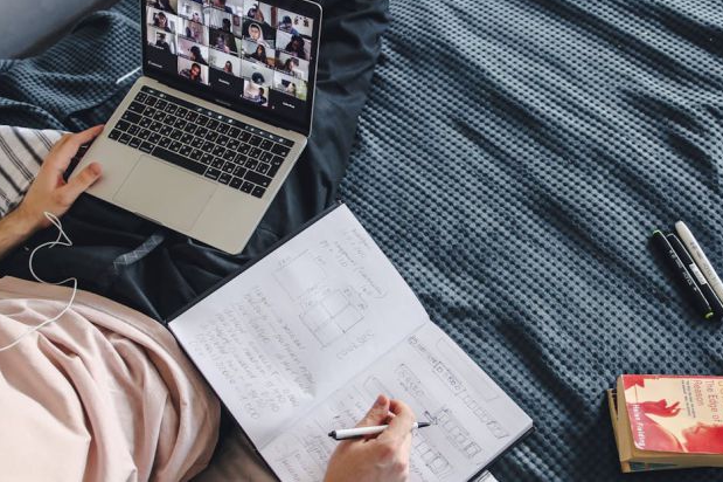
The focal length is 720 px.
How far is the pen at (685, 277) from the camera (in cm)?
101.1
